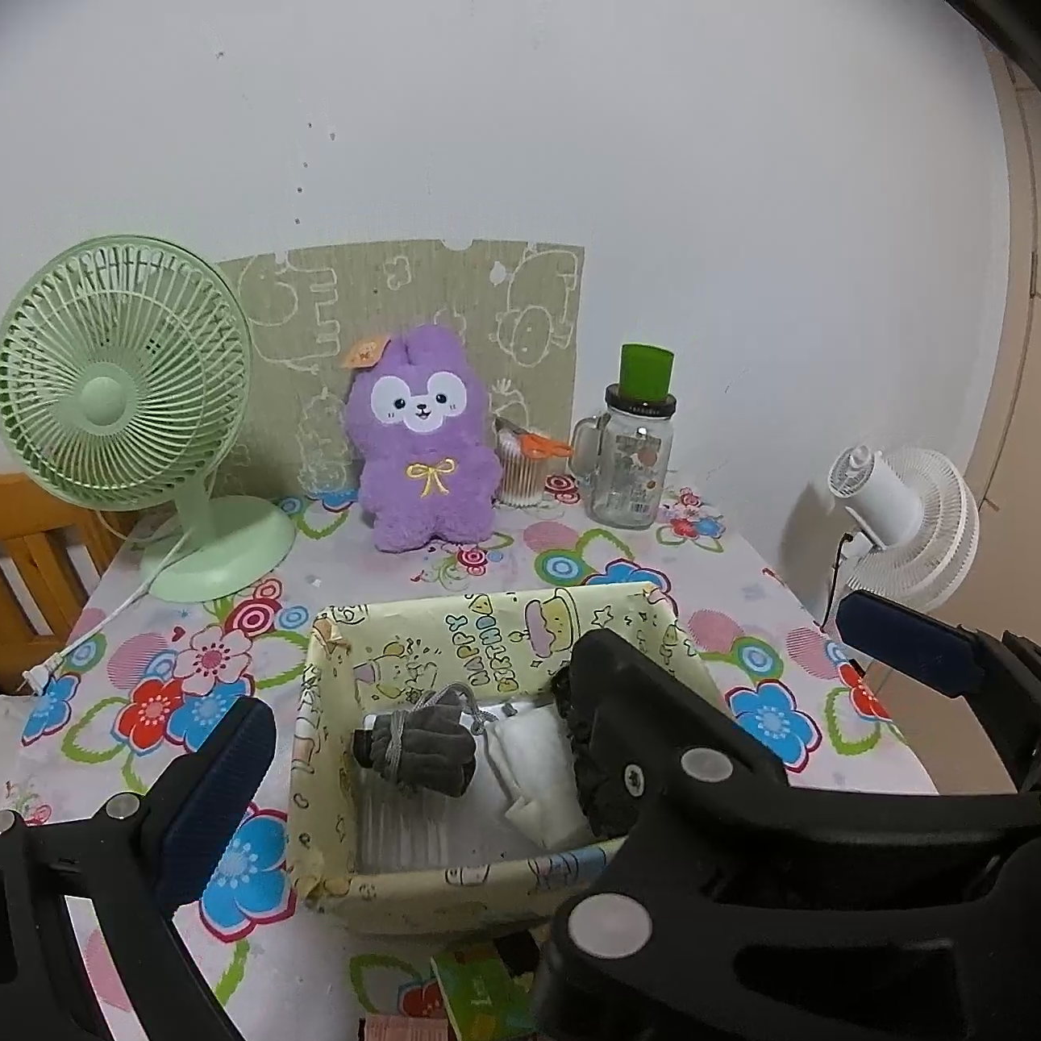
Query: One person says the mint-green desk fan is left of the purple plush in the camera view; another says right. Which word did the correct person use: right or left?
Result: left
Query: If the camera may only move in a straight line, which of the purple plush or the mint-green desk fan is the longer trip to bump?
Result: the purple plush
Query: Would the mint-green desk fan lead if the mint-green desk fan and the yellow bow got reeled in toward the camera together?
Result: yes
Query: Which direction, right or left as seen in the image, should the mint-green desk fan be nudged to get it closer to the yellow bow?
Result: right
